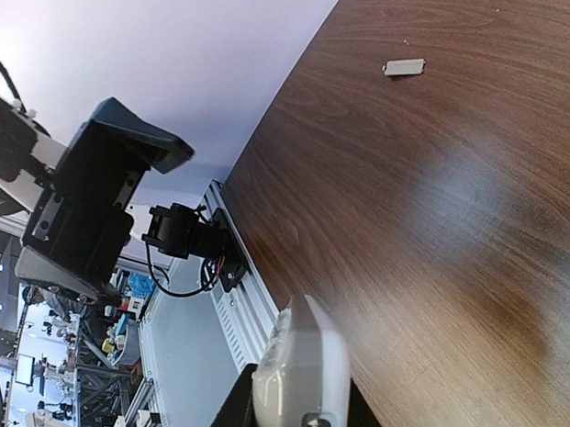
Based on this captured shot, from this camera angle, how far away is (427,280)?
0.265m

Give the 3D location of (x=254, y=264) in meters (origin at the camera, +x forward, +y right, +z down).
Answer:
(0.496, -0.049, 0.081)

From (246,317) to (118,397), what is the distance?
3.203 m

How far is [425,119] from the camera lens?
0.318 metres

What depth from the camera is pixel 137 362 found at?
1.634 metres

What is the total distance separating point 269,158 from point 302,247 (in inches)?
8.38

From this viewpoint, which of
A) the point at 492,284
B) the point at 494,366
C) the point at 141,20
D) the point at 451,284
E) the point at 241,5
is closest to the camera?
the point at 494,366

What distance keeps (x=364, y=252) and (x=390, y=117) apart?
0.171m

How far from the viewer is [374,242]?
327 millimetres

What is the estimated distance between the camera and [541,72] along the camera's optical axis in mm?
212

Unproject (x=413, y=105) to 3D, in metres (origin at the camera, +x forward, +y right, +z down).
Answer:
(0.338, 0.154, -0.130)

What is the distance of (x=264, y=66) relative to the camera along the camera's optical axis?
0.628m

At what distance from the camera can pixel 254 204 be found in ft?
1.813

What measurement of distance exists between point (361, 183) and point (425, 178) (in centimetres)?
8.8

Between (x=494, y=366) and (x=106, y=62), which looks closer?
(x=494, y=366)

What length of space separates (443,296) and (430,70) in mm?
268

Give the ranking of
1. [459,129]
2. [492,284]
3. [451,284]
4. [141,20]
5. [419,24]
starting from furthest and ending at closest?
[141,20] → [419,24] → [459,129] → [451,284] → [492,284]

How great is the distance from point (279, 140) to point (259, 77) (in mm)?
187

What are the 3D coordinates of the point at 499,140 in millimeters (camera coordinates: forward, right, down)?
(241, 203, -68)

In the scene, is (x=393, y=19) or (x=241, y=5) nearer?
(x=393, y=19)

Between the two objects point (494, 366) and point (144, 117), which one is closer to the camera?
point (494, 366)

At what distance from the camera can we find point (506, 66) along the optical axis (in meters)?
0.246

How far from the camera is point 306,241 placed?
416 mm
